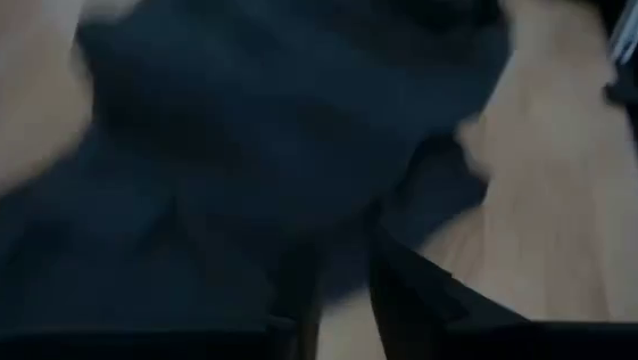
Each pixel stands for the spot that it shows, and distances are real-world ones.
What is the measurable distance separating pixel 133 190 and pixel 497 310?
243mm

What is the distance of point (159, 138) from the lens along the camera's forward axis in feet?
0.870

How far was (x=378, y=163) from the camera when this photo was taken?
26.9 cm

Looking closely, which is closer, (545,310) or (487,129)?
(545,310)

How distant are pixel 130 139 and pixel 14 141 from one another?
8.9 centimetres

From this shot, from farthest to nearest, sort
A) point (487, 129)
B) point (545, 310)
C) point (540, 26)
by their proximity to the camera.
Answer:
point (540, 26), point (487, 129), point (545, 310)

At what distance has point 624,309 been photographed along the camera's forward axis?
26.4 centimetres

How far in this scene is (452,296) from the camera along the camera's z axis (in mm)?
67

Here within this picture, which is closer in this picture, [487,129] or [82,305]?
[82,305]

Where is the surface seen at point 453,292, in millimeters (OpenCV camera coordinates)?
(25, 21, 69)

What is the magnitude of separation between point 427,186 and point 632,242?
0.178m

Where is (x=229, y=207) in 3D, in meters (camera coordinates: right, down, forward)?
(-0.061, 0.019, 0.249)

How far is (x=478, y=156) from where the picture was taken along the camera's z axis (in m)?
0.323

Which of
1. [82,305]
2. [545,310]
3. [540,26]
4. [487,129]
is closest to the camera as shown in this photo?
[82,305]

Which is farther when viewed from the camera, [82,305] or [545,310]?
[545,310]

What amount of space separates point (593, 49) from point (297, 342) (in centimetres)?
53.3

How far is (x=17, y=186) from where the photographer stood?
249 millimetres

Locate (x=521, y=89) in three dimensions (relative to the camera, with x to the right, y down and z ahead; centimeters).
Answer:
(20.9, -9.3, 37.9)

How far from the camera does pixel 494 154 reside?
0.327 m

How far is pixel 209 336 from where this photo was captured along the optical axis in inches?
1.36

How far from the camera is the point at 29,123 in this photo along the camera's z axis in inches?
11.03

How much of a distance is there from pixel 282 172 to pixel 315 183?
25 millimetres
